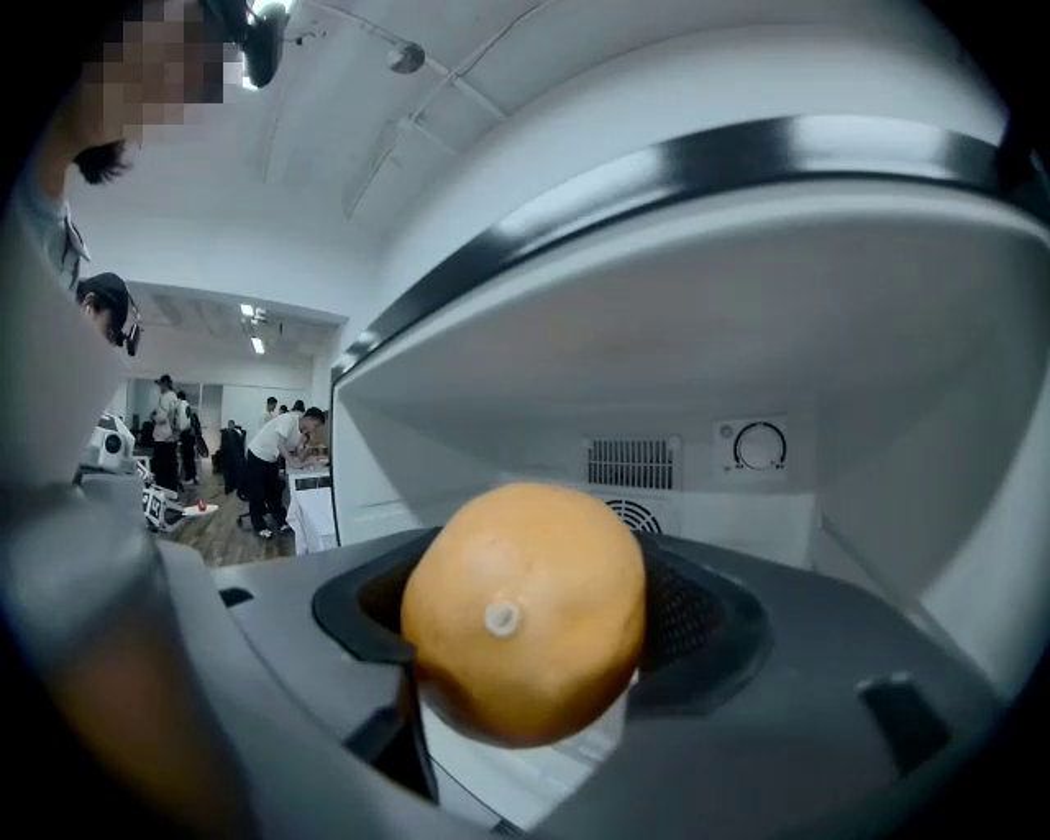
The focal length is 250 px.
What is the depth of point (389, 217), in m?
1.78
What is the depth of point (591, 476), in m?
0.26
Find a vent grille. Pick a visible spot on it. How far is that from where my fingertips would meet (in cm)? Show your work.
Where the fingertips would meet: at (515, 528), depth ≈ 10.7 cm
Vent grille: at (617, 461), depth ≈ 24.7 cm
Ahead = object depth - fingertip depth = 24.7 - 10.7 = 14.0 cm
Right of the fingertips ≈ 9.7 cm
Down from the fingertips ≈ -0.2 cm
Distance = √(ahead² + right² + down²) = √(14.0² + 9.7² + (-0.2)²) = 17.0 cm
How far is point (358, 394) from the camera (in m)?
0.18
